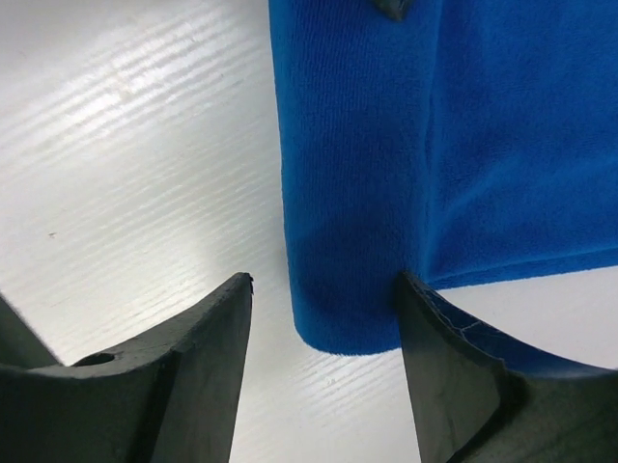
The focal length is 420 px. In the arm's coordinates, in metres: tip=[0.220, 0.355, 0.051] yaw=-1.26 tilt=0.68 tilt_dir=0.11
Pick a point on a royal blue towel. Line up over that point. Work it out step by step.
Royal blue towel: at (504, 151)
Going straight down, the gripper lands at: (321, 276)
Offset right in the picture ≈ 0.080 m
Offset up in the picture ≈ 0.045 m
Picture right, in the arm's axes = (cos(yaw), sin(yaw)) = (cos(-1.26), sin(-1.26)) = (0.306, -0.952)
Picture up, in the arm's axes = (-sin(yaw), cos(yaw)) = (0.952, 0.306)
Move = offset right × picture right + offset up × picture up = 0.080 × (0.306, -0.952) + 0.045 × (0.952, 0.306) = (0.067, -0.062) m
New position = tip + move = (0.220, 0.355) + (0.067, -0.062) = (0.287, 0.293) m
Distance to move = √(0.067² + (-0.062)²) = 0.091 m
Lined up before moving (within 0.02 m)? 0.091 ≥ 0.02, so no
